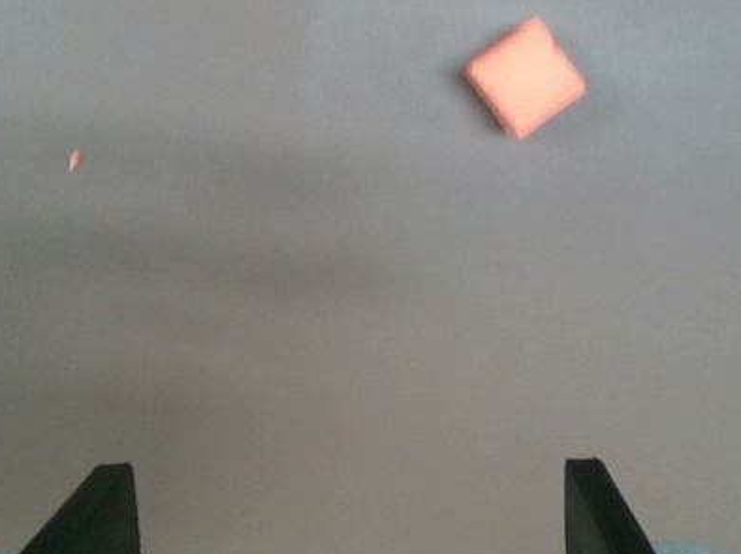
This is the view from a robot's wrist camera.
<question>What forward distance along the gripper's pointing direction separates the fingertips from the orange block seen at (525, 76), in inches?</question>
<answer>Roughly 15.2 inches.</answer>
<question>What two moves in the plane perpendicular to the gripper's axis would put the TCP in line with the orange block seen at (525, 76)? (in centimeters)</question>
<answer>It's 10.7 centimeters to the right and 11.3 centimeters up.</answer>
